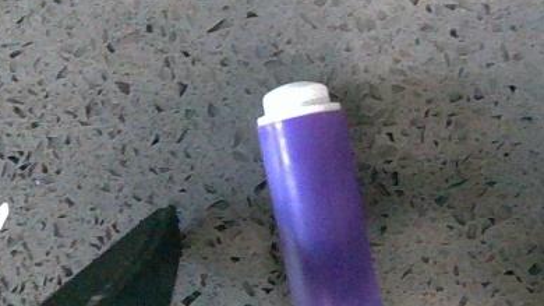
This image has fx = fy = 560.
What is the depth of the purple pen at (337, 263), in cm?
9.0
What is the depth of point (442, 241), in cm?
10.1
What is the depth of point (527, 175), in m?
0.101
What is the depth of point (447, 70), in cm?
10.3
